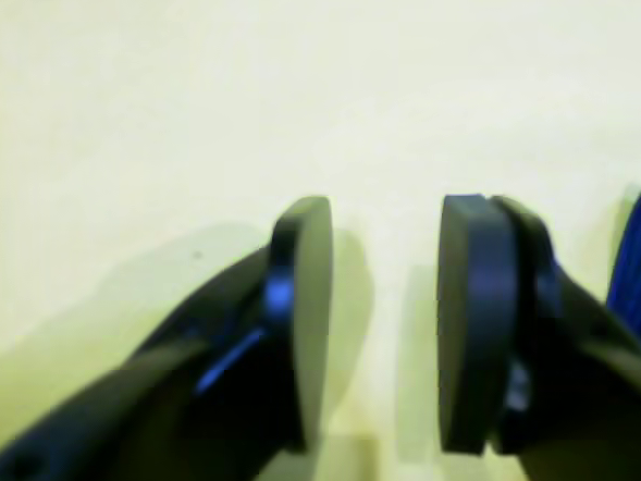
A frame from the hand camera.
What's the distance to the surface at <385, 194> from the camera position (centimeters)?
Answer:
Estimated at 14.0 cm.
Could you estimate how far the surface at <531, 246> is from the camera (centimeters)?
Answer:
Its depth is about 8.5 cm.
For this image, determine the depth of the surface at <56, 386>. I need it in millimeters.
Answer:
126 mm, roughly.
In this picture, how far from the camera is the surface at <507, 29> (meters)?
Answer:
Maybe 0.148 m.
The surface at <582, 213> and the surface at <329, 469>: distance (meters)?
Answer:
0.091 m or so.
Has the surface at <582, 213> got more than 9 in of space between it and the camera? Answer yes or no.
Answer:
No.
